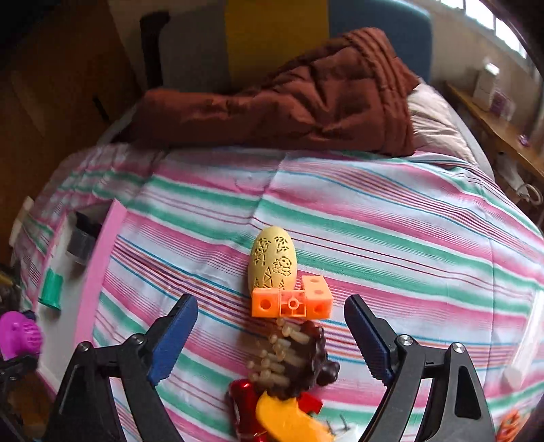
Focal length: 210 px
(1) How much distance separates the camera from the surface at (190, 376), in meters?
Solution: From the lens, the surface at (190, 376) is about 0.148 meters away.
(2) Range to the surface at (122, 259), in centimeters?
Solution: Relative to the camera, the surface at (122, 259) sits at a depth of 21.3 centimeters.
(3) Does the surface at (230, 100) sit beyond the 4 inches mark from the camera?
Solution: yes
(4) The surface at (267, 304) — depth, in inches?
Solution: Measured from the camera, the surface at (267, 304) is 5.7 inches away.
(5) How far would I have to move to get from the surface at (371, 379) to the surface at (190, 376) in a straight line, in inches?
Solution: The 3D distance between the surface at (371, 379) and the surface at (190, 376) comes to 6.3 inches.
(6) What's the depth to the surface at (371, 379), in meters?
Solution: In camera coordinates, the surface at (371, 379) has a depth of 0.132 meters.
